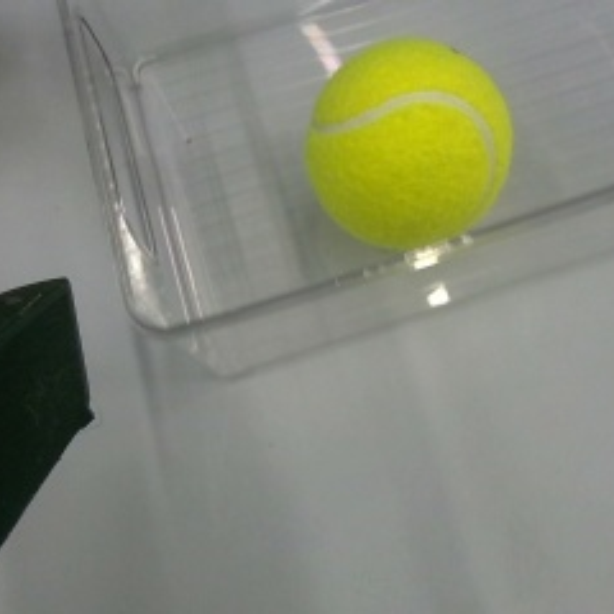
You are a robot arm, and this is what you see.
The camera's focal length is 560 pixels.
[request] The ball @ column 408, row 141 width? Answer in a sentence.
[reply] It measures about 2.6 inches.
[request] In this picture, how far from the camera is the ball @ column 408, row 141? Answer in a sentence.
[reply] The camera is 6.5 inches from the ball @ column 408, row 141.
